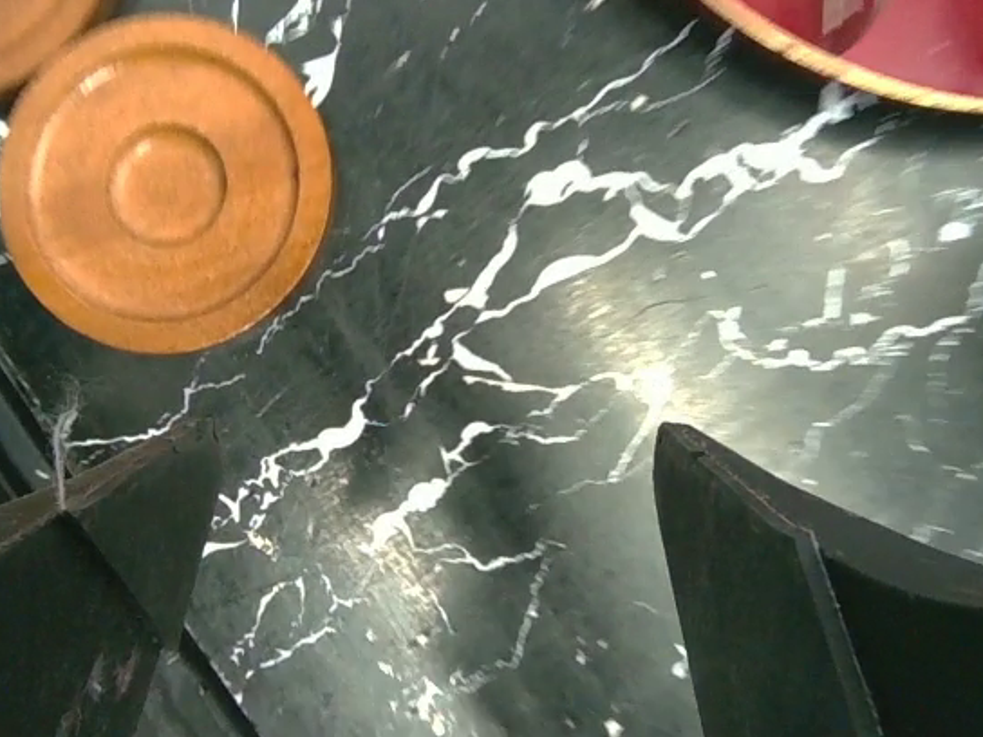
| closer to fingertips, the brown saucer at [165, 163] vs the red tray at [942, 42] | the brown saucer |
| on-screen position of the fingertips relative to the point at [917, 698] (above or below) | above |
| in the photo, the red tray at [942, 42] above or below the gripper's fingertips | above |
